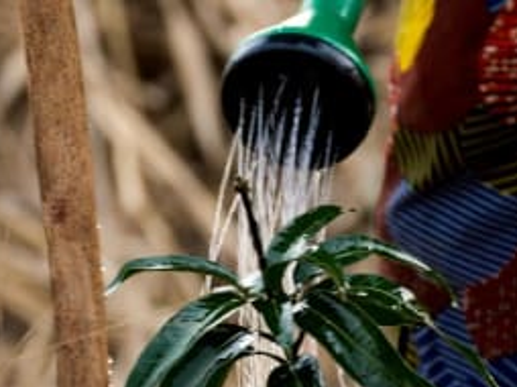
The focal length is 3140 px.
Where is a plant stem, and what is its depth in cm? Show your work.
Pixel: (251, 220)
Opposite edges: (239, 178), (263, 269)
Apparent size = √((263 − 239)² + (269 − 178)²) = 94 px
Real size ≈ 6.5 cm
Depth = focal length × real size ÷ apparent size = 3140 × 6.5 ÷ 94 = 217.1 cm
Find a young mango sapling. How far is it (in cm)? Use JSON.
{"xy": [298, 381], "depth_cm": 215.2}
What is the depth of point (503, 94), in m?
2.520
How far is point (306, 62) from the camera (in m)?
2.299
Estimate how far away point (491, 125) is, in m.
2.545
